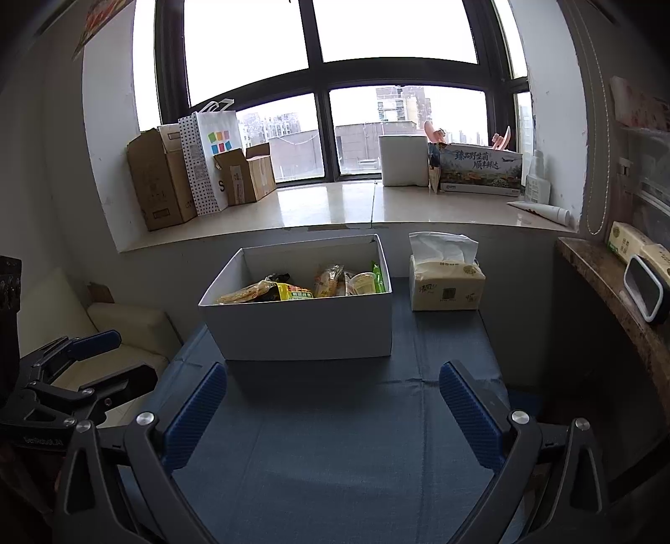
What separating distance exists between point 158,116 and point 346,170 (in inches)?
38.86

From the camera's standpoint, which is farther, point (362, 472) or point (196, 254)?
point (196, 254)

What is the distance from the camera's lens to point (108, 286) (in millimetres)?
857

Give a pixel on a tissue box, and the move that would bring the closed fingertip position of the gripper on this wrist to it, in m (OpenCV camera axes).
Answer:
(446, 283), offset (0.203, -0.048, 0.290)

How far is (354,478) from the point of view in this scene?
0.235 metres

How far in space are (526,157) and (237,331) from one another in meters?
0.978

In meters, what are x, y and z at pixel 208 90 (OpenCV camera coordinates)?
(-0.587, -0.964, 0.862)

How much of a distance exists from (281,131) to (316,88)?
251mm

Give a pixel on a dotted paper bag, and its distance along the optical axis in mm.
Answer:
(210, 159), 775 mm

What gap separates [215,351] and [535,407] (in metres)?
0.997

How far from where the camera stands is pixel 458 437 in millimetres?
252

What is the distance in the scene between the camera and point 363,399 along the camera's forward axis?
0.329 m

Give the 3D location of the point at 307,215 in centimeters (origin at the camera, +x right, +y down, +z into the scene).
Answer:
(-5.6, -18.6, 62.7)

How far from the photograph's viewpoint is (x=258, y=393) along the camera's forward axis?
355 millimetres

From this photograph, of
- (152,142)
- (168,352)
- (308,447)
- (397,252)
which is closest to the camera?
(308,447)

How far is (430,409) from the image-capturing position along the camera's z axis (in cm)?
29.6

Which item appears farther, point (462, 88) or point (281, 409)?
point (462, 88)

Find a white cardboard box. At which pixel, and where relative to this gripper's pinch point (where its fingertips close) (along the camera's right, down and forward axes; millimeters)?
(302, 327), offset (-41, 16, 232)

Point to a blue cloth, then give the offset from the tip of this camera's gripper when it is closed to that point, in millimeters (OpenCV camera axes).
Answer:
(335, 440), offset (6, 151, 154)

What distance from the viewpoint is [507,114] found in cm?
64.8

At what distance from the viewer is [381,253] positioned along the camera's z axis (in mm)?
440
